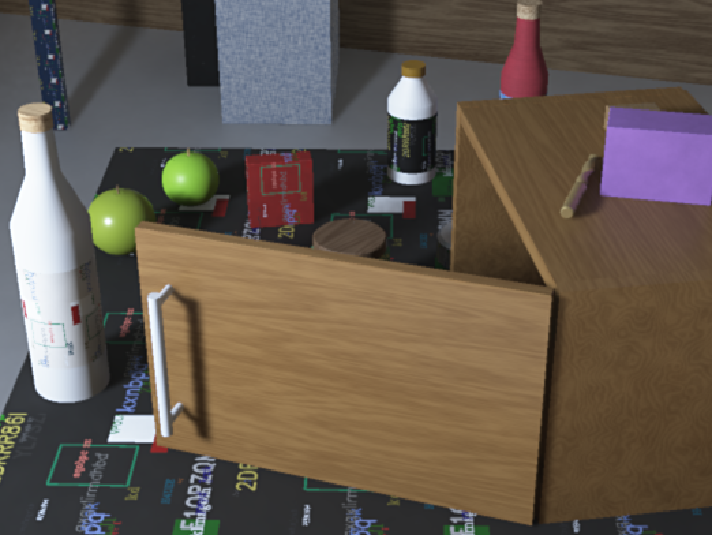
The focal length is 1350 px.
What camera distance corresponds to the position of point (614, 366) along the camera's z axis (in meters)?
1.113

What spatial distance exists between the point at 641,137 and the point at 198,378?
1.470ft

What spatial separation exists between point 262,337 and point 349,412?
10.2 centimetres

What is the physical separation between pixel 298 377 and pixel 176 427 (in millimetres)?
151

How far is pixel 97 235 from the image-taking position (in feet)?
5.150

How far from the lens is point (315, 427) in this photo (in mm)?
1208

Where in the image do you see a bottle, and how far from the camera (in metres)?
(56, 270), 1.273 metres

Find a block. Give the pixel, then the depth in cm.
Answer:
(660, 156), 118.2 cm

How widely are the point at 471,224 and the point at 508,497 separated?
37.1 centimetres

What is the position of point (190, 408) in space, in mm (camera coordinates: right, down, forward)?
(-154, 131, 1246)

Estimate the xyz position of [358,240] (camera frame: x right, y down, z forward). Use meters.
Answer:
(0.002, -0.028, 1.421)

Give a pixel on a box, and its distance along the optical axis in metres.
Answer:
(280,189), 1.642 metres

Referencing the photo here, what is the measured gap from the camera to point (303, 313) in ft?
3.773

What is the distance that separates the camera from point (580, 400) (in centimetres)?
112.6

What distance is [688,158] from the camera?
1177 mm

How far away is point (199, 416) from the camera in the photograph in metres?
1.247

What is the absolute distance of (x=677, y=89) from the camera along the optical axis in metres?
1.419
